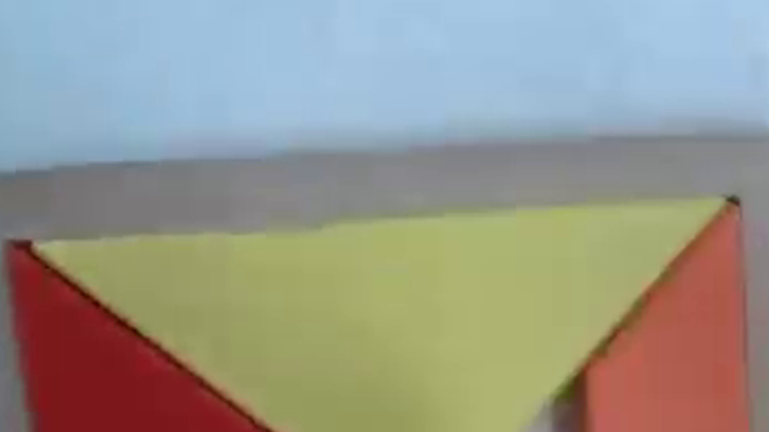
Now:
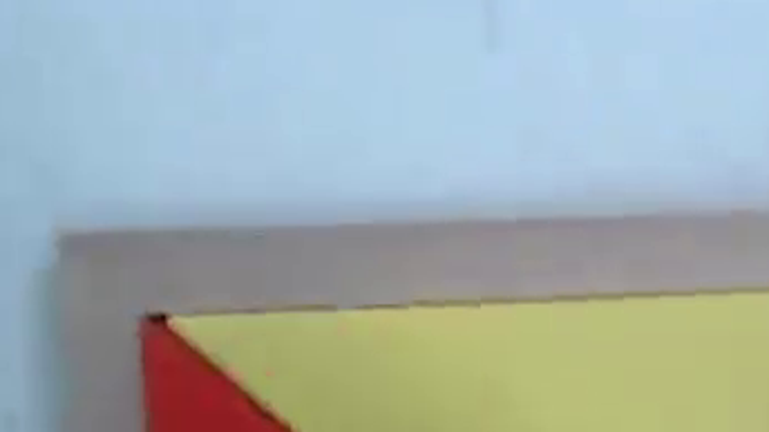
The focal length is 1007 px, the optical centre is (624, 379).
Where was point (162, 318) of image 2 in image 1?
[26, 245]
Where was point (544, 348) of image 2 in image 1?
[371, 261]
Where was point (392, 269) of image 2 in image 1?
[231, 197]
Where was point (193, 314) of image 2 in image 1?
[54, 240]
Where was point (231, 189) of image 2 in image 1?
[84, 129]
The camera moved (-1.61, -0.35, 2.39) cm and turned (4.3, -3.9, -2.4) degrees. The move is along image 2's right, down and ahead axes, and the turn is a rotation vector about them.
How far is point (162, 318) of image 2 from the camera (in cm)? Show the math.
In image 1: (26, 245)
Lens distortion: small
Without the rotation = (26, 245) rotated by (-4.3, 3.9, 2.4) degrees = (124, 302)
Shift in x = 124 - 162 = -38 px
Pixels from centre = 124 - 624 = -500 px
Depth = (focal length × move right - pixels from centre × move ahead) / shift = (1007 × (-1.61) - (-500) × 2.39) / (-38) = (-1621.27 - (-1195)) / (-38) = -426.27 / (-38) = 11.2 cm
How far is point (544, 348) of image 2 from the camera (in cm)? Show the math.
In image 1: (371, 261)
Lens distortion: small
Without the rotation = (371, 261) rotated by (-4.3, 3.9, 2.4) degrees = (448, 329)
Shift in x = 448 - 544 = -96 px
Pixels from centre = 448 - 624 = -176 px
Depth = (focal length × move right - pixels from centre × move ahead) / shift = (1007 × (-1.61) - (-176) × 2.39) / (-96) = (-1621.27 - (-420.64)) / (-96) = -1200.63 / (-96) = 12.5 cm
